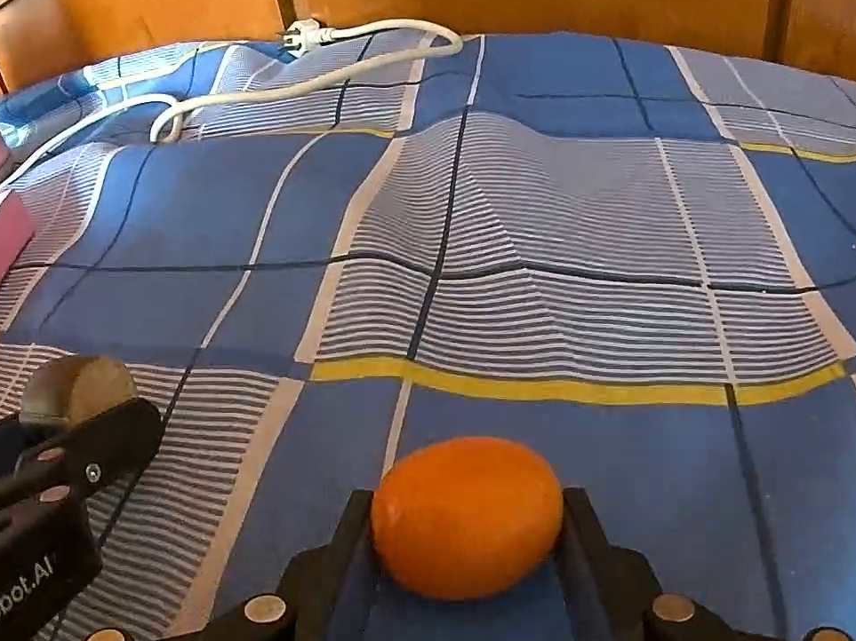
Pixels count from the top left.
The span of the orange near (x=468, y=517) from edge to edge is 0.038 meters.
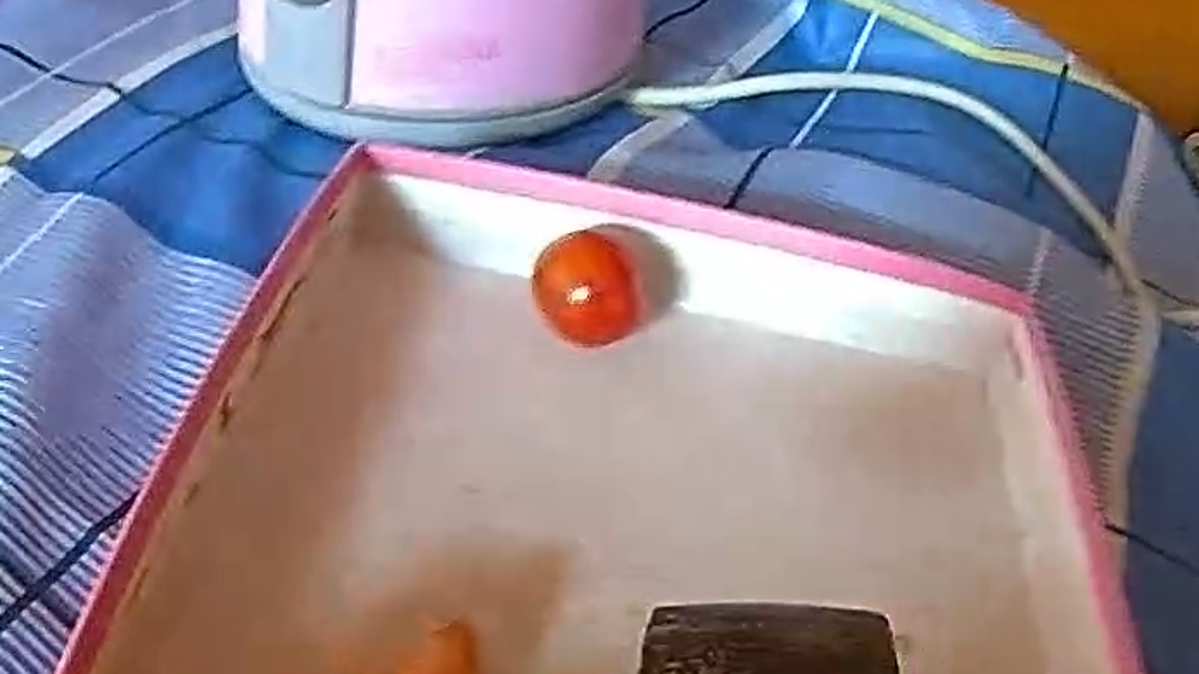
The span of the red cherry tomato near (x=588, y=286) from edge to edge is 0.027 meters.
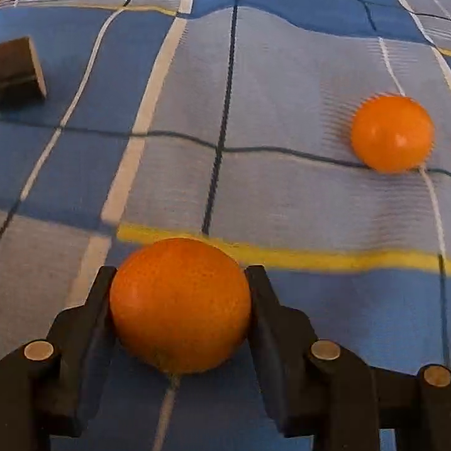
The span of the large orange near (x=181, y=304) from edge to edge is 0.037 meters.
